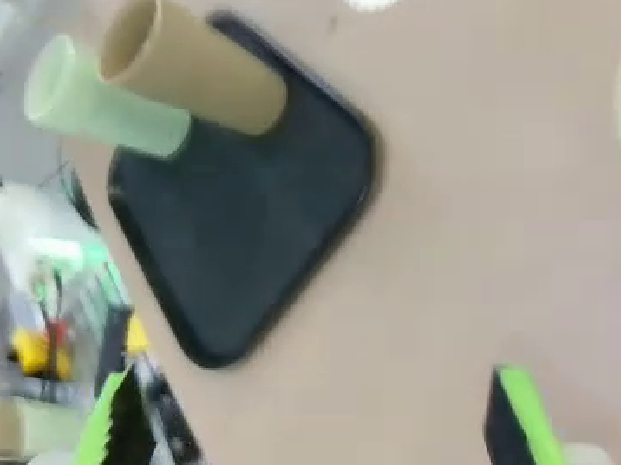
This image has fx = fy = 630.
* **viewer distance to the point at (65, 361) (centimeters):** 98
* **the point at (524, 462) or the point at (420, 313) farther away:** point at (420, 313)
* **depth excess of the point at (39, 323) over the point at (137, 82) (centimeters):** 62
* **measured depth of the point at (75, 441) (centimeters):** 78
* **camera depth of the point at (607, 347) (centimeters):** 34
